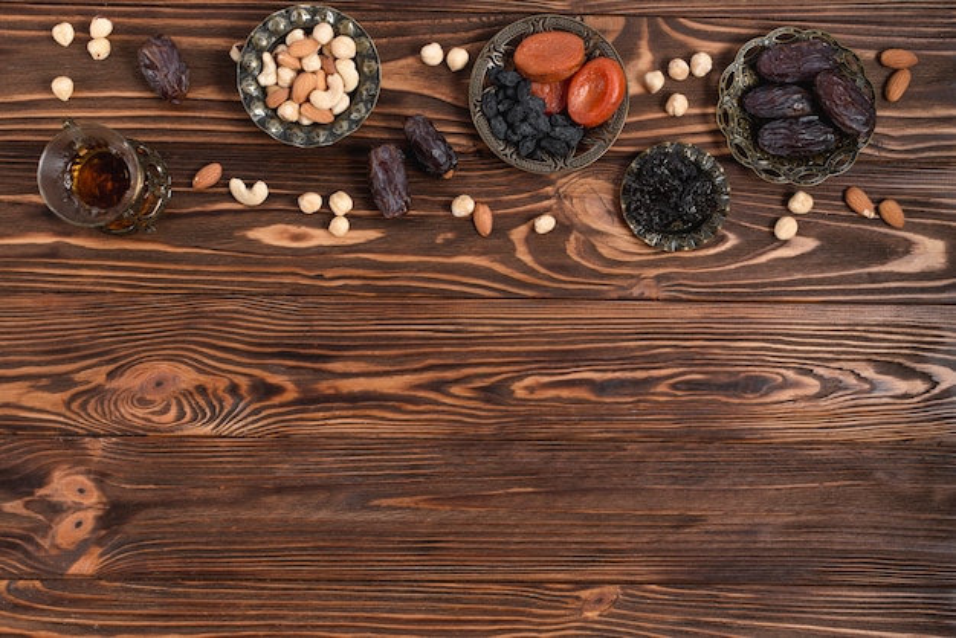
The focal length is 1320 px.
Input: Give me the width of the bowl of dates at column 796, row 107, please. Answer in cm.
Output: 9.6 centimetres
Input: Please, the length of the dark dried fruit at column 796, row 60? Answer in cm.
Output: 4.9 centimetres
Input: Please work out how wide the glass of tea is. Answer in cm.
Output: 5.8 centimetres
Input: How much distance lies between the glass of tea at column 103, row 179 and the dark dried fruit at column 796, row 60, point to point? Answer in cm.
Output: 42.9 centimetres
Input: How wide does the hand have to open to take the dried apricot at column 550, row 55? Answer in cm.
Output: 3.1 centimetres
